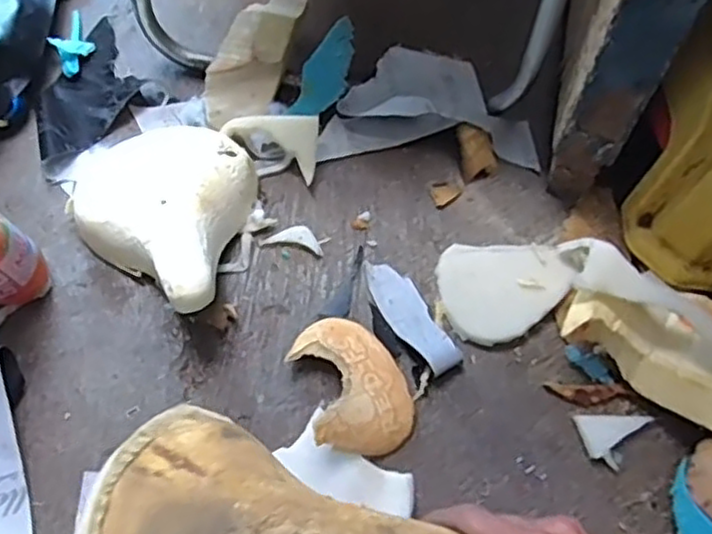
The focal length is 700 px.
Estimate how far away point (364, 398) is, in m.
0.593
